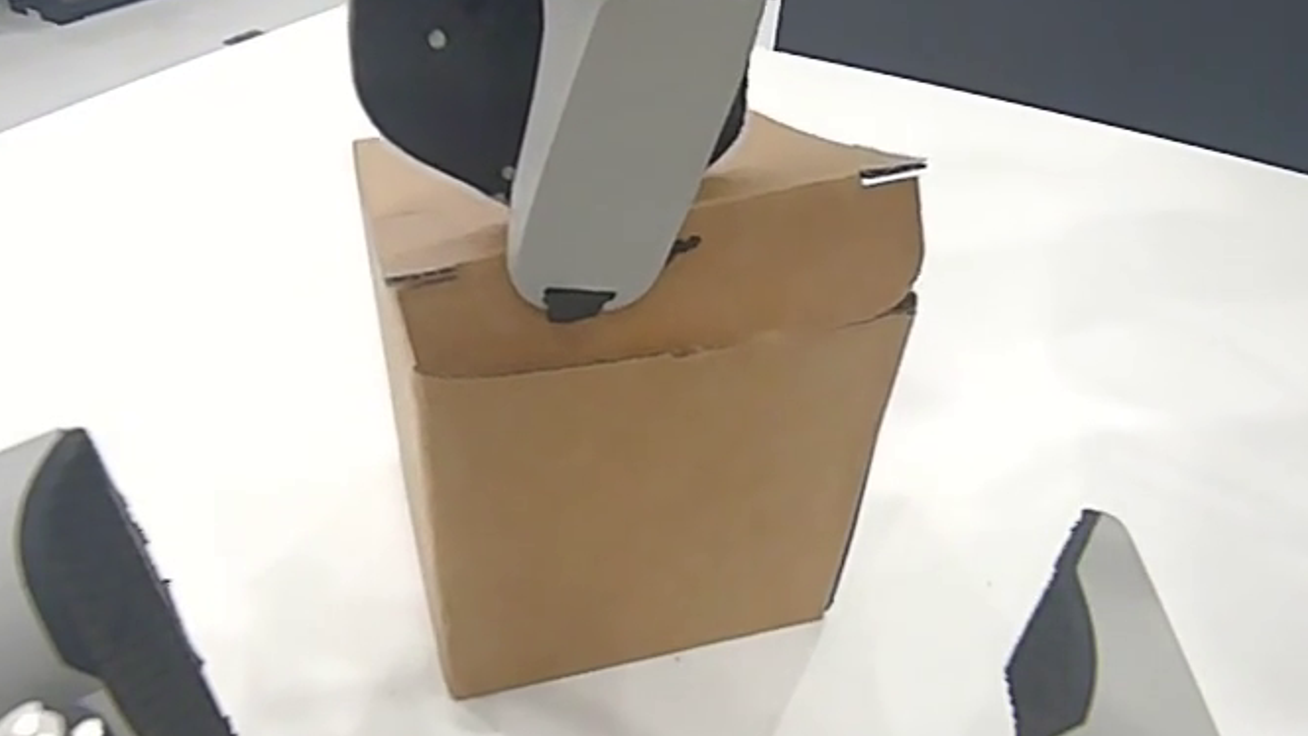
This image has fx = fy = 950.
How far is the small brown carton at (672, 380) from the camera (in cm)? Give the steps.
Actual size ≈ 8.7 cm
Edges: (396, 422), (906, 345)
Size in the image = √((906 − 396)² + (422 − 345)²) = 516 px
Distance = focal length × actual size / size in the image = 950 × 8.7 / 516 = 16.0 cm
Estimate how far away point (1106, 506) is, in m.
0.234
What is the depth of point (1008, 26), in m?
0.911
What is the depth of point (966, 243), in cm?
33.4
